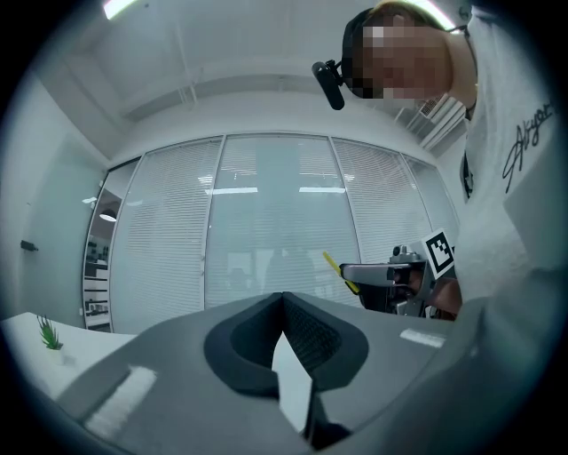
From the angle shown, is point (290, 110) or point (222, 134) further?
point (290, 110)

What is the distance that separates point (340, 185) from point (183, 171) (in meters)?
1.427

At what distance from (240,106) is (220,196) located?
4.605ft

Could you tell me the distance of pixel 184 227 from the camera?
85.4 centimetres

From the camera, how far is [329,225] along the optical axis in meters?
0.946

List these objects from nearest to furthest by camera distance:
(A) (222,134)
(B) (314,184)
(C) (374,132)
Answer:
(B) (314,184)
(A) (222,134)
(C) (374,132)

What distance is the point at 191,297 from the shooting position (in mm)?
708

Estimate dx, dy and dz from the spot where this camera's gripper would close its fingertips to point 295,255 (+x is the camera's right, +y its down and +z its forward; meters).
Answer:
(0.062, 0.136, 0.749)

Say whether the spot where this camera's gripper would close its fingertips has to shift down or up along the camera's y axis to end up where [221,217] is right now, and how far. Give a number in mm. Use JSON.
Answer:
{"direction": "up", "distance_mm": 120}

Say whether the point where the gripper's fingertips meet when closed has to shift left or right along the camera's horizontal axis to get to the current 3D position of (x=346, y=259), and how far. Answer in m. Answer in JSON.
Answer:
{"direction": "right", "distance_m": 0.429}

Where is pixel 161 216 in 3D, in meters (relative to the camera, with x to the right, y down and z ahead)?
(-1.008, -0.083, 0.863)

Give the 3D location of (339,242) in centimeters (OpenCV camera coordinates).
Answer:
(39.4, 11.2, 91.2)

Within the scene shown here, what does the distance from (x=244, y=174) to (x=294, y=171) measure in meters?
0.411

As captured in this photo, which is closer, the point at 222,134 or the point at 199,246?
the point at 199,246

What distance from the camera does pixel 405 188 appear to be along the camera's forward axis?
1.178 metres

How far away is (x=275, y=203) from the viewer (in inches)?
38.00

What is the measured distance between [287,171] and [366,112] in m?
2.050

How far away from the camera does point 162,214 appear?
0.870 meters

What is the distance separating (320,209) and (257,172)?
585 millimetres

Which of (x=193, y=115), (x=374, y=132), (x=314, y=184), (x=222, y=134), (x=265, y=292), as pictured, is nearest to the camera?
(x=265, y=292)

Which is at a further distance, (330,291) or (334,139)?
(334,139)

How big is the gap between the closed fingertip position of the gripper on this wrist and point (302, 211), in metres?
0.873

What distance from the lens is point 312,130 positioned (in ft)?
4.147

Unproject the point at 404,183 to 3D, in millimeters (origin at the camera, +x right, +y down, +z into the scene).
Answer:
(1389, -500, 1203)

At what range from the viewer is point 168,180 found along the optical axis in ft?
3.188

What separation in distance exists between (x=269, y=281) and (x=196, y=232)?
61.1 centimetres

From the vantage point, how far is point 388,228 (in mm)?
989
